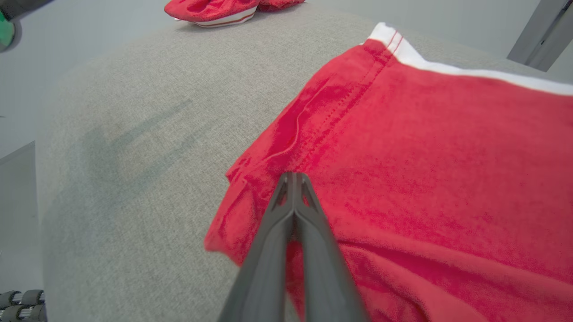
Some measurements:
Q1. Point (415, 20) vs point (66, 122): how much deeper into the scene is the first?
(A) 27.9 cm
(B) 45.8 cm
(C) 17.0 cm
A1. A

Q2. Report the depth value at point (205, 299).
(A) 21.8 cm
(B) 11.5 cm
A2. B

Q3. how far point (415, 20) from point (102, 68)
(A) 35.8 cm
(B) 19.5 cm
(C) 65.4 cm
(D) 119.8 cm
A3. C

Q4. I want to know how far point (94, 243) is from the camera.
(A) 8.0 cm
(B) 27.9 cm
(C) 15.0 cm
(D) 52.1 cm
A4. C

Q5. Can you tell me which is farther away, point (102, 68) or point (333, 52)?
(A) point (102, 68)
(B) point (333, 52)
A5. A

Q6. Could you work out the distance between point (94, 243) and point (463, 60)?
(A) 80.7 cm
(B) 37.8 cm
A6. B

